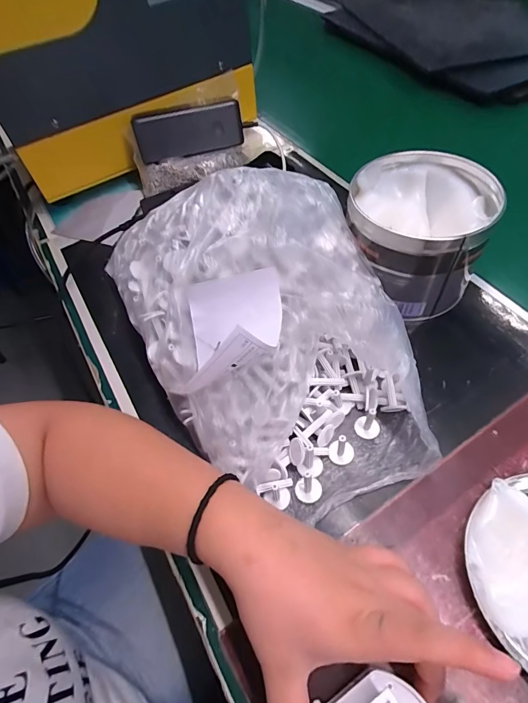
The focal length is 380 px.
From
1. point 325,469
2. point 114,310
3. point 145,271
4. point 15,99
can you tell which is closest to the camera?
point 325,469

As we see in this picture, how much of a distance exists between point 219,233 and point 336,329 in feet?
0.402

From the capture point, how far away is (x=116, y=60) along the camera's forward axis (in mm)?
522

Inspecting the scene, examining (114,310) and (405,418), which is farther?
(114,310)

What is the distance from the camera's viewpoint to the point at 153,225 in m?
0.347

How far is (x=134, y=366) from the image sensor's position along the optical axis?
383 millimetres

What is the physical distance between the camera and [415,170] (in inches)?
14.72

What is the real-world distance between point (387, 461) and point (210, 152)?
411 millimetres

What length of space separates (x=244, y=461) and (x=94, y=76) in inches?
23.45

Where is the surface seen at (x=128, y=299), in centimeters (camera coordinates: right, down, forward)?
(-12.5, -4.8, 35.5)

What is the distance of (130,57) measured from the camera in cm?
51.6

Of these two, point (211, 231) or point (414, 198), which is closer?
point (211, 231)

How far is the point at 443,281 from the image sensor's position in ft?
1.105

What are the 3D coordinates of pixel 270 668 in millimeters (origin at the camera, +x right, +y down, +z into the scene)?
(3, 162, 196)

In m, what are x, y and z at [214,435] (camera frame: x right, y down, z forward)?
(-0.039, 0.066, 0.302)

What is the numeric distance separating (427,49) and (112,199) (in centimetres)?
62.8

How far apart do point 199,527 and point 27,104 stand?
76.2cm

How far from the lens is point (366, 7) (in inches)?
34.93

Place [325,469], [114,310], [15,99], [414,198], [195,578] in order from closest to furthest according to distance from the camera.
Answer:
[195,578] → [325,469] → [414,198] → [114,310] → [15,99]

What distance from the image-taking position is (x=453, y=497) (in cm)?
28.6

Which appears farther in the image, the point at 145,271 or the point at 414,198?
the point at 414,198

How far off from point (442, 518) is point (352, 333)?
0.149 meters

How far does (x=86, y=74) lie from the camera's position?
0.547 metres
